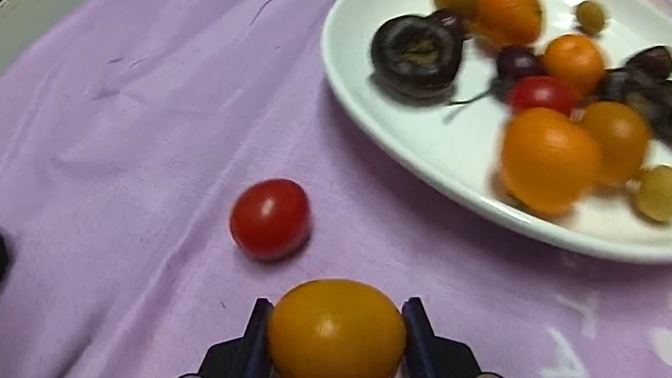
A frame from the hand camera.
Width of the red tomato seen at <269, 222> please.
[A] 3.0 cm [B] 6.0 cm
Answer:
A
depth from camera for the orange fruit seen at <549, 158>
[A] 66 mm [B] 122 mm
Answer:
B
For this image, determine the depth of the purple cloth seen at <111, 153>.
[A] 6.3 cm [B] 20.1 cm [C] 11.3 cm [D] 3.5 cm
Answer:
B
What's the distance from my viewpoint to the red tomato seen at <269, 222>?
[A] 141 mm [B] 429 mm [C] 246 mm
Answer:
A
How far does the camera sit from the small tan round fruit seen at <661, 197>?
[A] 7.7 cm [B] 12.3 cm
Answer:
B
